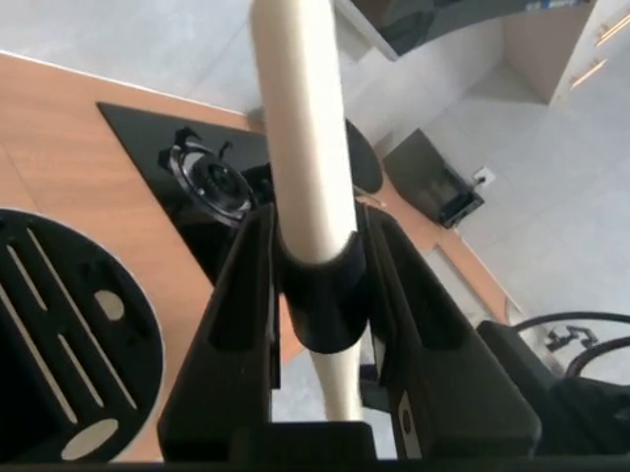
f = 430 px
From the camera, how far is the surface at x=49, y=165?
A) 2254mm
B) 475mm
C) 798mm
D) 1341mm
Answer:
B)
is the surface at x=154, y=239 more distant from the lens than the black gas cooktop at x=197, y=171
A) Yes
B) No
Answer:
B)
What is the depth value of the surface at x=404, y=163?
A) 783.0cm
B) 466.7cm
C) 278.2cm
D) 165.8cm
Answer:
D)
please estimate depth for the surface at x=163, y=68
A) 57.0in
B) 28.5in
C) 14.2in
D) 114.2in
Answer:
B)
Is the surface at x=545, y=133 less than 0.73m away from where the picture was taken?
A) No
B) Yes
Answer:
A)
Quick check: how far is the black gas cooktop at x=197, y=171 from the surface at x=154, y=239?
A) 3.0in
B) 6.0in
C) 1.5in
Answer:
B)
